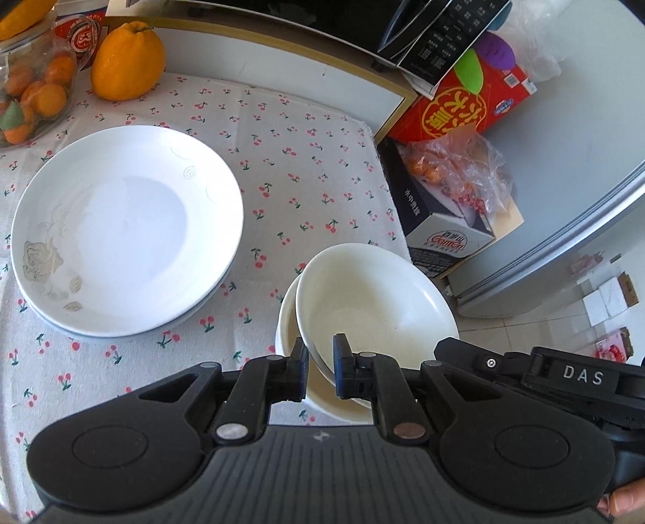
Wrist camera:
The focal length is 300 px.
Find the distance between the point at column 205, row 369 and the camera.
0.089 m
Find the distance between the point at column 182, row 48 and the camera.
0.297 m
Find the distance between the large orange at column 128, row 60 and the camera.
0.205 m
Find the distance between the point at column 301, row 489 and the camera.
0.043 m
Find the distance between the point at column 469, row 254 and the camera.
0.729 m
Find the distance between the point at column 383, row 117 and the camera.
0.472 m
